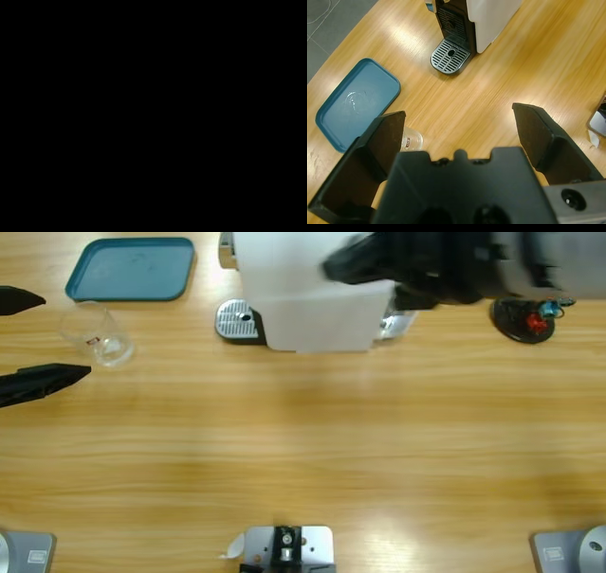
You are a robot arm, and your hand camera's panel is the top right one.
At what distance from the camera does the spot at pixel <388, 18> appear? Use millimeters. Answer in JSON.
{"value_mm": 425}
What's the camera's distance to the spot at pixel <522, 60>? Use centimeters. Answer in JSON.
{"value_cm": 32.6}
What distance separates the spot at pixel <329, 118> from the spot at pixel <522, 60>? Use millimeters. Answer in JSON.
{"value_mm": 531}
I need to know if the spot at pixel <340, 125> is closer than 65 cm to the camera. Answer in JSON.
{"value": true}
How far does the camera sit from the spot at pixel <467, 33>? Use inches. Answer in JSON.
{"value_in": 10.6}
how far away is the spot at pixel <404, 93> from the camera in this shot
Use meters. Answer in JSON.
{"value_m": 0.360}
